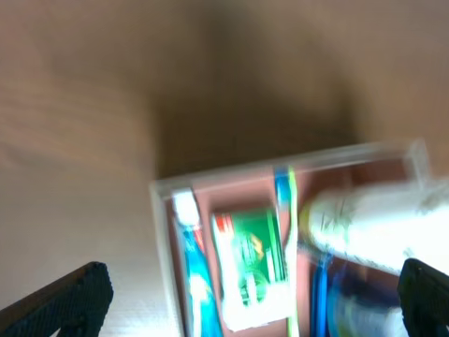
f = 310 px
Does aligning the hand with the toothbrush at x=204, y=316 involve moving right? No.
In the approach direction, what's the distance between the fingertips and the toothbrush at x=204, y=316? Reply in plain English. Still 11.0 cm.
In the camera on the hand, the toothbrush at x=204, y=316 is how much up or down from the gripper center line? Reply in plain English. 16.0 cm down in the wrist view.
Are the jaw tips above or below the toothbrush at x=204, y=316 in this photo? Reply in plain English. The jaw tips appear above the toothbrush at x=204, y=316 in the photo.
